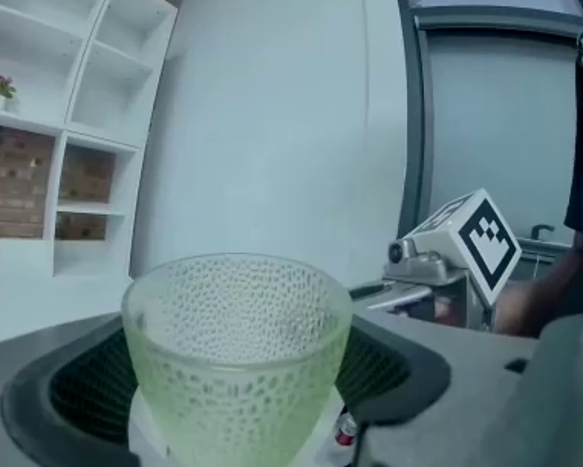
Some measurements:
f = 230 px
Going straight from the cup @ (x=234, y=355) to the spot at pixel (x=387, y=37) covers 73.4 centimetres.
Along the camera's viewing axis, the cup @ (x=234, y=355) is 10.3 centimetres out.
The spot at pixel (x=201, y=123) is at a depth of 83.2 centimetres.
